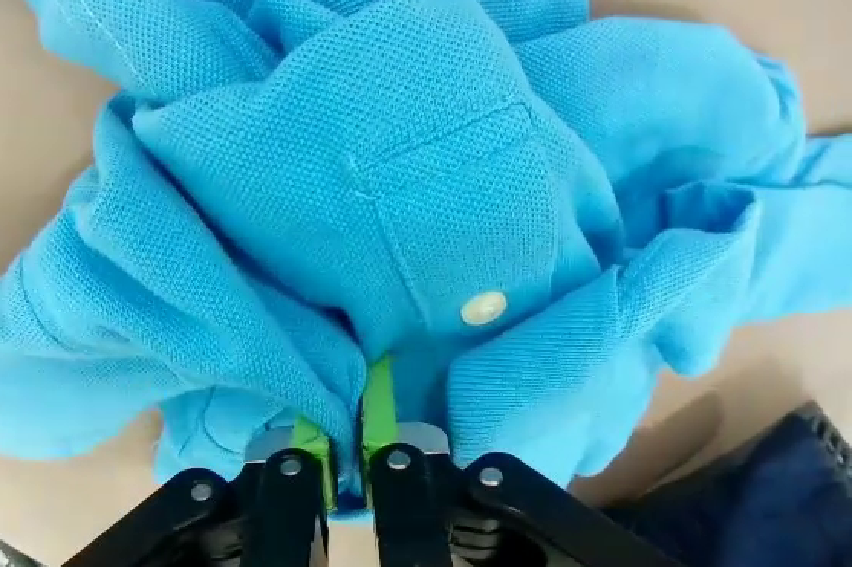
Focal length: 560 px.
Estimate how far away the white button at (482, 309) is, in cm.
13.7
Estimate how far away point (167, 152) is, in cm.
10.8
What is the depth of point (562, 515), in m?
0.09
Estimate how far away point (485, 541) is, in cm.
9.6
